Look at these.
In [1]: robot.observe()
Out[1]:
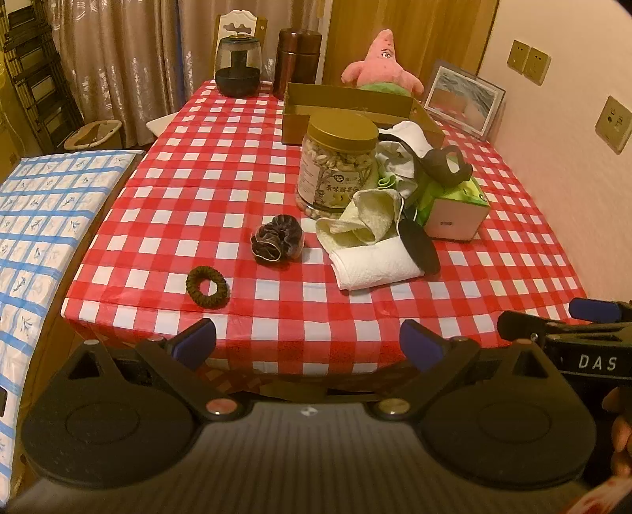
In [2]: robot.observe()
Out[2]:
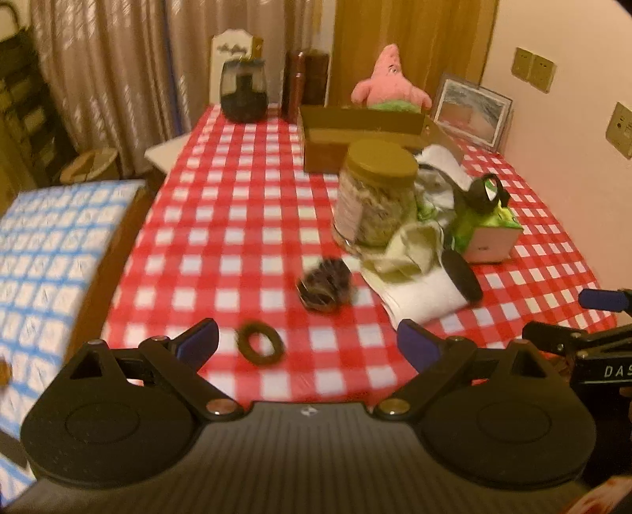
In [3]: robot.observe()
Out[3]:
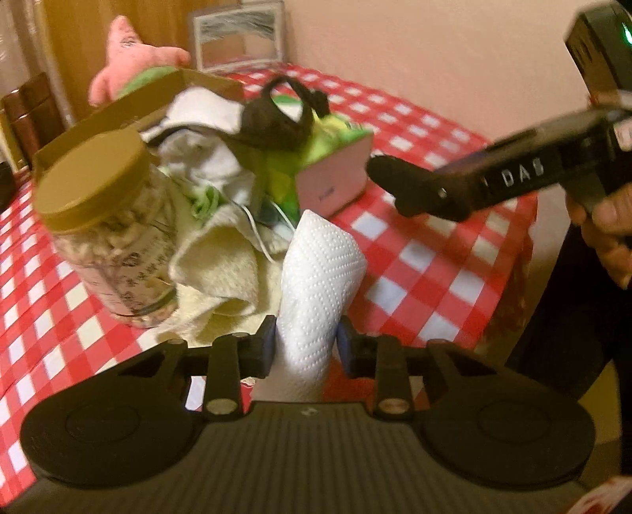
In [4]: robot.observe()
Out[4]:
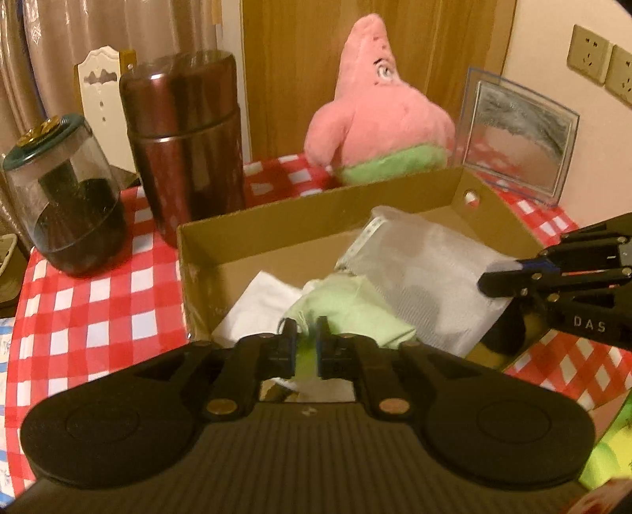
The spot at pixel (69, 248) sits 0.23 m from the camera.
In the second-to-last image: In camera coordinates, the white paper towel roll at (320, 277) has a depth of 0.14 m.
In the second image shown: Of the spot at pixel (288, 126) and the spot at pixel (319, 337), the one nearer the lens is the spot at pixel (319, 337).
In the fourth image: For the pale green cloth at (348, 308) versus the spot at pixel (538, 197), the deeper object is the spot at pixel (538, 197).
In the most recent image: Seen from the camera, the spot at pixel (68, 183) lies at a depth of 0.20 m.
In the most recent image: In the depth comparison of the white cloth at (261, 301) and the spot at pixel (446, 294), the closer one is the spot at pixel (446, 294).
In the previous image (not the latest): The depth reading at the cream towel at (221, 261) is 0.20 m.
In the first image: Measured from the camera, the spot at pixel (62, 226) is 0.68 m away.
